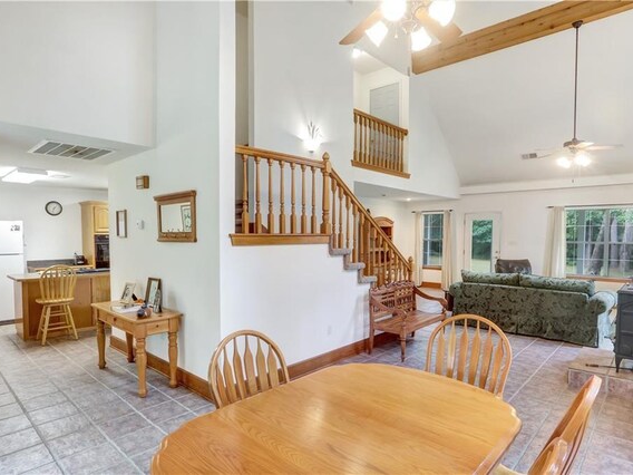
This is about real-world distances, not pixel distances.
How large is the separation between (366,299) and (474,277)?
7.29 ft

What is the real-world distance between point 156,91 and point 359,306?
3271 mm

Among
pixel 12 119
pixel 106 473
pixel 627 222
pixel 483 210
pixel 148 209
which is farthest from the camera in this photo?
pixel 483 210

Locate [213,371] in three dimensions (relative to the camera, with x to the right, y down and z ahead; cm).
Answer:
(-45, 59, 162)

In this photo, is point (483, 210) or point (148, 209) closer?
point (148, 209)

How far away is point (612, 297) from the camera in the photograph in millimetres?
5292

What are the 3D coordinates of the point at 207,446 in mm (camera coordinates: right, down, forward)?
(-362, 696, 1237)

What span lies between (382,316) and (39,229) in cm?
682

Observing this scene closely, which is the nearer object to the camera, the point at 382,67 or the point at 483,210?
the point at 382,67

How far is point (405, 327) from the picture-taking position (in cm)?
436

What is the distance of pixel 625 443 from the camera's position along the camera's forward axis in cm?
262

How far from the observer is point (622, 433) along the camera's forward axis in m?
2.75

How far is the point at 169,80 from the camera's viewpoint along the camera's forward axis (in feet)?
12.2

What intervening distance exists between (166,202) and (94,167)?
8.41 ft

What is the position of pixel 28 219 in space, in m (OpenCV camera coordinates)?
(-5.52, -0.35, 7.08)

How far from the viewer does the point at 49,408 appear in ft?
10.1

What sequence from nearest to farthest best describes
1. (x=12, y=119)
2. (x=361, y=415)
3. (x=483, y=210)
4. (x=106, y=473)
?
(x=361, y=415)
(x=106, y=473)
(x=12, y=119)
(x=483, y=210)

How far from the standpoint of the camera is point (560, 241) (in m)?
8.23

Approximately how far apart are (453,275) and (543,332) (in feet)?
14.6

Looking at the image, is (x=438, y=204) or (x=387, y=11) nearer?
(x=387, y=11)

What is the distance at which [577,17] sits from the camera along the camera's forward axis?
17.3 feet

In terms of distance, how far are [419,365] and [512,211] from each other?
627 cm

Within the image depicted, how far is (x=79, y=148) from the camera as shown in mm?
3966
